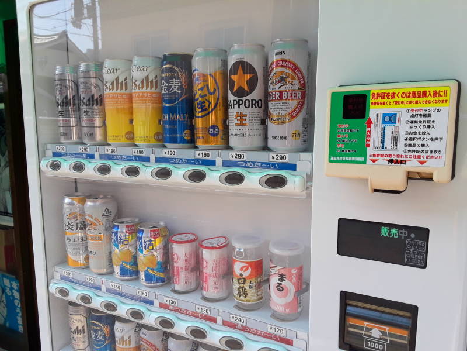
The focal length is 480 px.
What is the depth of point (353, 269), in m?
0.618
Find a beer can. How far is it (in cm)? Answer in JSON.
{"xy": [288, 95], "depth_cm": 72.1}
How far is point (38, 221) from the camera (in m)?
0.978
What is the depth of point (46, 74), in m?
0.982
